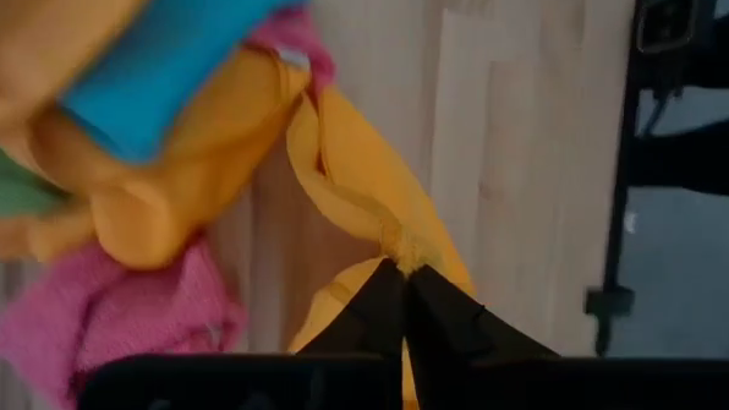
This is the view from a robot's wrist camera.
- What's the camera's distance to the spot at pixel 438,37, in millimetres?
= 307
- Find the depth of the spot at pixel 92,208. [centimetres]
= 21.3
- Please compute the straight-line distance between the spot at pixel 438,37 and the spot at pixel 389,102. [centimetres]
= 6.5
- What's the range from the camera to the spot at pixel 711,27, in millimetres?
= 321
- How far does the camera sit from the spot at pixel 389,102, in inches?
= 11.9
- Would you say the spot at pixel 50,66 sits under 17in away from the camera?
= Yes
